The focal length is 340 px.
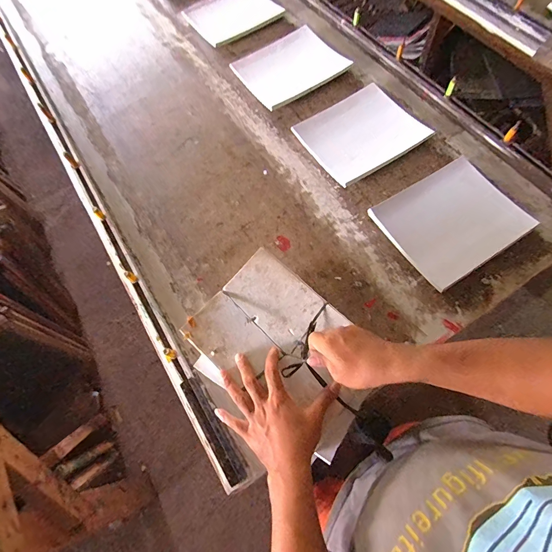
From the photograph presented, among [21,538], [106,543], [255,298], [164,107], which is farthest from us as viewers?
[106,543]

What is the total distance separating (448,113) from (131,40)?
0.944 metres

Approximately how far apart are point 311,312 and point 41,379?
3.866 feet

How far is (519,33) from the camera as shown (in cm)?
95.8

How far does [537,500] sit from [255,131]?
872 millimetres

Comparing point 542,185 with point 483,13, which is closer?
point 542,185

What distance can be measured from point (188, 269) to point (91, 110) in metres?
0.587

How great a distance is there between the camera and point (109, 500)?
3.341ft

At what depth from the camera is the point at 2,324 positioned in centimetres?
116.2

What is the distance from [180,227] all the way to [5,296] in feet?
2.713

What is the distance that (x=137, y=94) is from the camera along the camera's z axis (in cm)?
96.4

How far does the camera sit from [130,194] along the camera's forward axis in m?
0.842

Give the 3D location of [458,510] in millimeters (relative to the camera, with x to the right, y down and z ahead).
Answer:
(170, 218, 318)

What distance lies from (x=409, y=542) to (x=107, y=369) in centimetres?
140.7

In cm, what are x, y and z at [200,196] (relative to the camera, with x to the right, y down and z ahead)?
(-18.2, -19.0, 82.4)

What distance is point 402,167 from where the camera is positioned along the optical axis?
0.813 m

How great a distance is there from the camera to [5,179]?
1.681 meters

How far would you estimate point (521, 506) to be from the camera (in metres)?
0.279

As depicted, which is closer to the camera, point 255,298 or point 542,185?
point 255,298

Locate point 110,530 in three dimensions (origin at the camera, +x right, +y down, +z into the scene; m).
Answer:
(-0.588, 0.906, 1.217)

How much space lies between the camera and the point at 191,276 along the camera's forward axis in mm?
751

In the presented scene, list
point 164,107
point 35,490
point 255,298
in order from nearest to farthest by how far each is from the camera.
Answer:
point 255,298 < point 35,490 < point 164,107

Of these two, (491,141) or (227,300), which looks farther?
(491,141)
